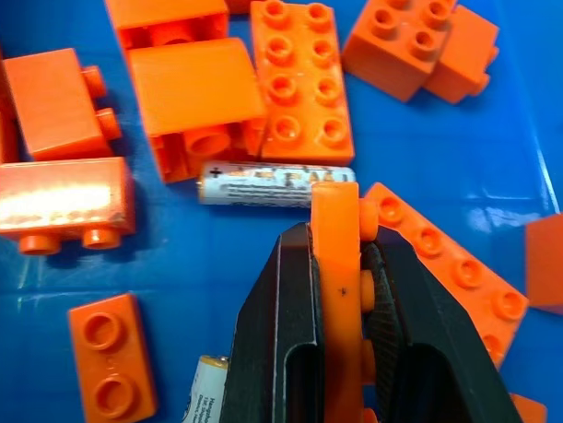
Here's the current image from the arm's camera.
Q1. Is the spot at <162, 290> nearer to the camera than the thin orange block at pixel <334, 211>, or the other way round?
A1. The thin orange block at pixel <334, 211>

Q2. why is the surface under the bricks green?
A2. it isn't green, it's blue.

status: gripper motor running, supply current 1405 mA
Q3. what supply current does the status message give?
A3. the status message gives a supply current of 1405 mA.

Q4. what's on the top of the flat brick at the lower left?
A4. it has two round, hollow-centred studs on it.

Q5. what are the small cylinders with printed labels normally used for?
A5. they're batteries, used to power small electronic devices.

